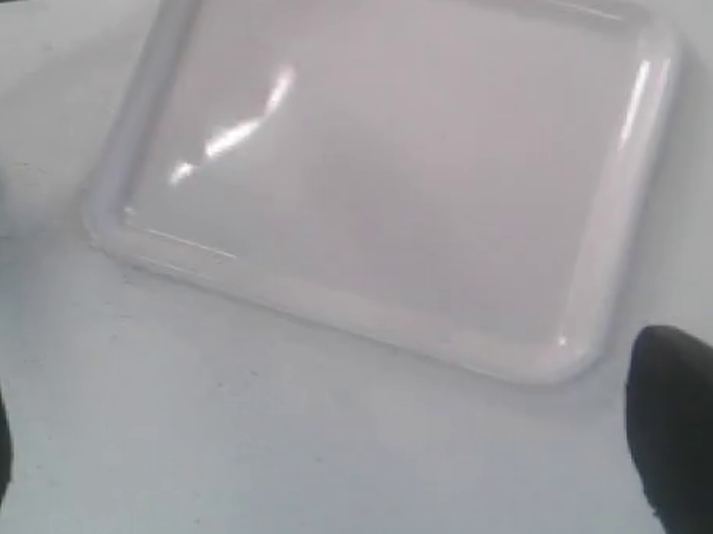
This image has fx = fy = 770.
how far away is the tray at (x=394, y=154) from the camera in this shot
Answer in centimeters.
38.9 cm
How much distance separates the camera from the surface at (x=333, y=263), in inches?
14.9 in
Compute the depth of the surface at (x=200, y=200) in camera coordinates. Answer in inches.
15.2 in
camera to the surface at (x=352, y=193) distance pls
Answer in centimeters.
38.5 cm
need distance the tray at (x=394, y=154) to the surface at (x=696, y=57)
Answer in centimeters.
15.8 cm
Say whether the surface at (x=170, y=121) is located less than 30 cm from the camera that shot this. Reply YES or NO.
NO
